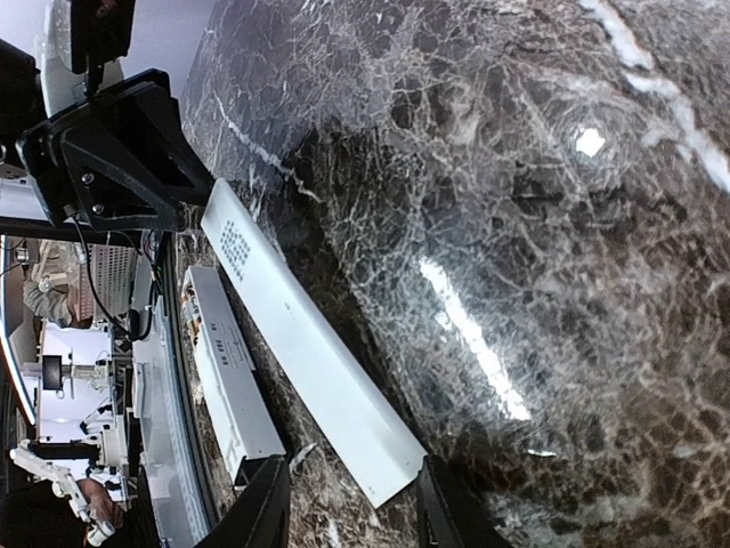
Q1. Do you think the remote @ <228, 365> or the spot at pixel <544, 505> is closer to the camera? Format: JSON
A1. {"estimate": "spot at pixel <544, 505>"}

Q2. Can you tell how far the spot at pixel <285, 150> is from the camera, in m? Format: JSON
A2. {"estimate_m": 0.186}

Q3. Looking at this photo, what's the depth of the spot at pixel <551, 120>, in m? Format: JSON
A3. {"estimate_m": 0.075}

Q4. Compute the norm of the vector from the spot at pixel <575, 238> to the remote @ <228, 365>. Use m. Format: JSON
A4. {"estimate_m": 0.165}

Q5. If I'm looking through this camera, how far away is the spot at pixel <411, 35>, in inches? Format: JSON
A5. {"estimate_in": 4.5}

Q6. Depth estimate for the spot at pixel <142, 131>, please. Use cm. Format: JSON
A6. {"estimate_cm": 18.2}

